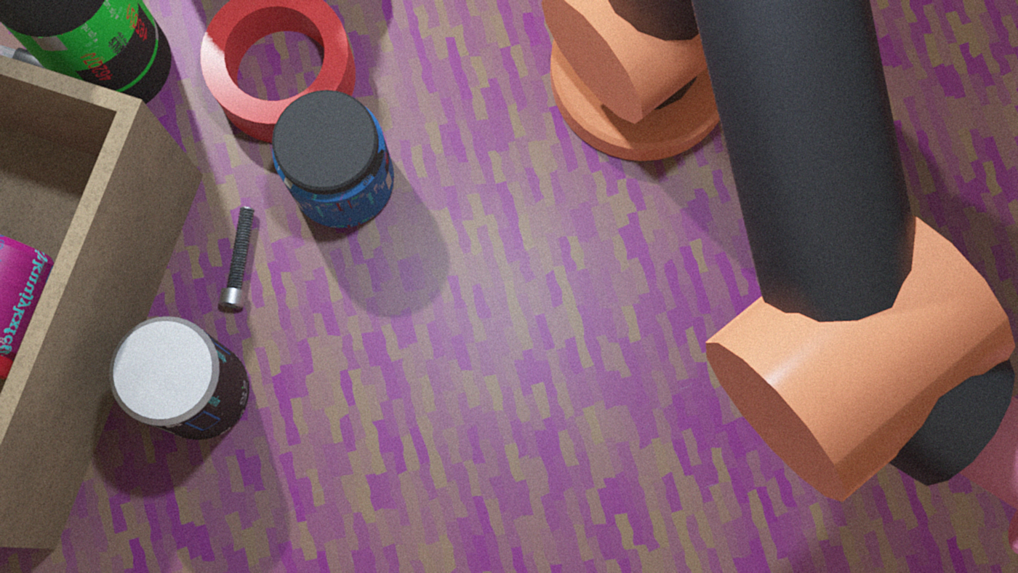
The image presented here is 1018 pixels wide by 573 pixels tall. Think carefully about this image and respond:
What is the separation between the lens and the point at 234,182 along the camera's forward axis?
1.031 metres

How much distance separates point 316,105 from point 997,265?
52.4cm

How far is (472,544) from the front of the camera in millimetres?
972

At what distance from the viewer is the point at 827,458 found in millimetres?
660

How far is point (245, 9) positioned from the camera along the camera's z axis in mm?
1009

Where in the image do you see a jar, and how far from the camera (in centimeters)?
(333,158), 92.9 centimeters

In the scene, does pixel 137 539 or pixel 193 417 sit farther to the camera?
pixel 137 539

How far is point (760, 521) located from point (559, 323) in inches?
8.14

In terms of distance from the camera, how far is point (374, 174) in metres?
0.947

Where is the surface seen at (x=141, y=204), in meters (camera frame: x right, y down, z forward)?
(-0.255, -0.057, 0.924)

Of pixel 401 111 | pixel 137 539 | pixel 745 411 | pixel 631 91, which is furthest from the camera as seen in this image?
pixel 401 111

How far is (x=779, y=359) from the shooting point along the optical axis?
66.3 centimetres

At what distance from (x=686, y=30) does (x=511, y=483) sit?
0.352 meters

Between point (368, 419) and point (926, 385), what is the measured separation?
455mm

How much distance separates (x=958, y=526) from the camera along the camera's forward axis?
38.22 inches

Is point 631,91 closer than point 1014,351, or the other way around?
point 631,91

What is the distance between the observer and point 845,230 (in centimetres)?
64.8

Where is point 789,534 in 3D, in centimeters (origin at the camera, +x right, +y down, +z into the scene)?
(20.5, 18.1, 97.1)
